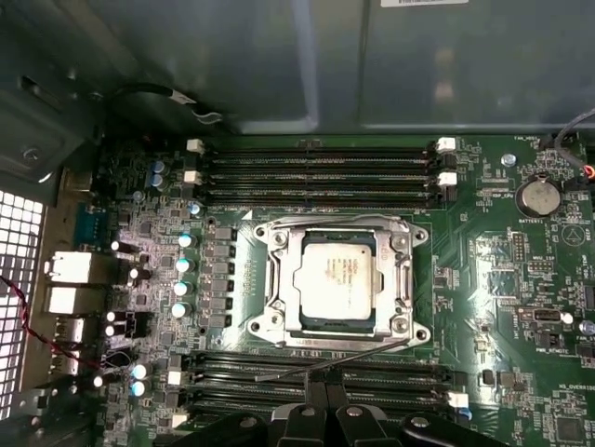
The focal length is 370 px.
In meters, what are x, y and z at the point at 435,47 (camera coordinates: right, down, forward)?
(0.057, -0.075, 0.151)

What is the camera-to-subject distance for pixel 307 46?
155 mm

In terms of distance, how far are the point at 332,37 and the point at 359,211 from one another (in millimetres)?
102

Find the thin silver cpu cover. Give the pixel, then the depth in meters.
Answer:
(402,280), 0.206 meters

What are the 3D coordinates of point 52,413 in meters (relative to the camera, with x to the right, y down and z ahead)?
(-0.135, 0.103, 0.202)

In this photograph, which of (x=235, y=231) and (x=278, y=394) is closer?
(x=278, y=394)

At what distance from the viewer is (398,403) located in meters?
0.196

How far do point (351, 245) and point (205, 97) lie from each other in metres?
0.116

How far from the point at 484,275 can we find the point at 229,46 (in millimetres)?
178

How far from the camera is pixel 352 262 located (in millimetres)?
208

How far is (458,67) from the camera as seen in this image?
0.163 metres

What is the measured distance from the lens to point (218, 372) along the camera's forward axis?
210mm

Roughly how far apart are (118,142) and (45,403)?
0.162 metres

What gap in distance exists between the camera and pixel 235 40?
156 mm

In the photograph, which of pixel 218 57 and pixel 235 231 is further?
pixel 235 231

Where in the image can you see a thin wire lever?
[325, 363]

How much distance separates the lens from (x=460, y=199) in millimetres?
216

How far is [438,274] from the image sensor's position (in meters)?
0.209
